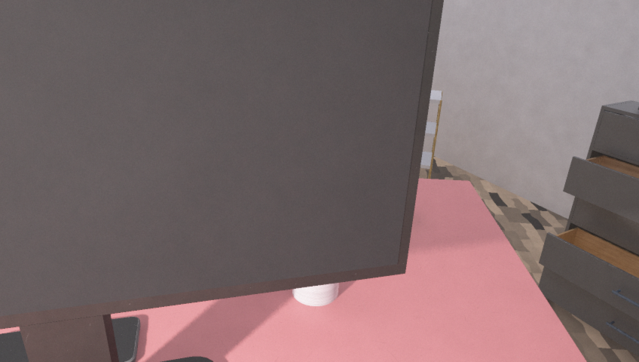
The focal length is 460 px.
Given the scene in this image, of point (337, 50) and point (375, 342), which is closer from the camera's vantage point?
point (337, 50)

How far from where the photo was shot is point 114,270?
32.2 centimetres

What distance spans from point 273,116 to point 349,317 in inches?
13.11

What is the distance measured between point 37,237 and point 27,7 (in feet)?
0.46

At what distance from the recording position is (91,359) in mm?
358

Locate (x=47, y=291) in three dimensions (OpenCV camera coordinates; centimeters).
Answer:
(-18.5, 7.5, 31.5)

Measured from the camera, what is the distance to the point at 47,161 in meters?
0.28

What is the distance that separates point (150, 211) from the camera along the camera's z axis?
31.1cm

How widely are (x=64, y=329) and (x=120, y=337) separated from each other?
6.88 inches

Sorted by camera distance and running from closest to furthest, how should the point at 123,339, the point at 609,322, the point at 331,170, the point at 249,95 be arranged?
the point at 249,95, the point at 331,170, the point at 123,339, the point at 609,322

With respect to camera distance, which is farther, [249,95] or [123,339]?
[123,339]

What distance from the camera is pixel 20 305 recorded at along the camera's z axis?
0.31 metres

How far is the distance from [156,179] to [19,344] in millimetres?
329

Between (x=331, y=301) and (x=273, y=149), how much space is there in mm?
320

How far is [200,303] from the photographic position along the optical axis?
0.57 m

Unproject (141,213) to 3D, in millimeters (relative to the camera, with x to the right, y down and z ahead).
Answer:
(-119, 21, 310)

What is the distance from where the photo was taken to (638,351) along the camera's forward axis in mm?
1680

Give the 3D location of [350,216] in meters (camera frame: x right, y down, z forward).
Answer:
(0.024, 0.028, 0.357)

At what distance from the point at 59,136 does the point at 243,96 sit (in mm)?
112

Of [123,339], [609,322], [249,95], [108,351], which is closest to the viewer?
[249,95]

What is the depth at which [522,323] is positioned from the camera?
562 millimetres

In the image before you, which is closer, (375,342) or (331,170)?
(331,170)

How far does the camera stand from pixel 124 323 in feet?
1.72
